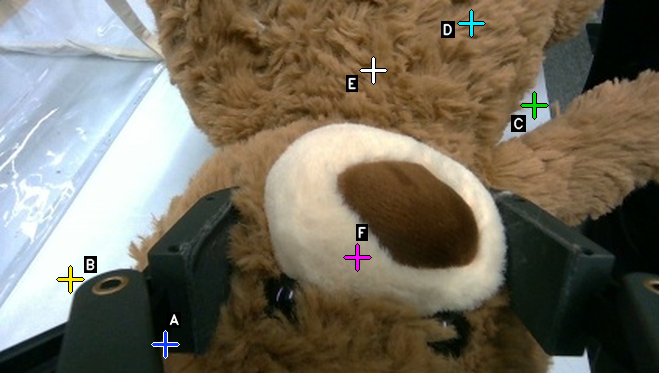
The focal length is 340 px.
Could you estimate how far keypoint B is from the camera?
Around 19.7 centimetres.
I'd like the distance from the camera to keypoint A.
About 7.2 centimetres from the camera.
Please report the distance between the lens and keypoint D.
Close to 12.1 centimetres.
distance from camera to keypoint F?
Estimated at 7.7 centimetres.
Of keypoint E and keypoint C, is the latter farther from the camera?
Yes
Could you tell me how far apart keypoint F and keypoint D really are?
approx 9.8 centimetres
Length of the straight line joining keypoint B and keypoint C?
My estimate is 30.7 centimetres.
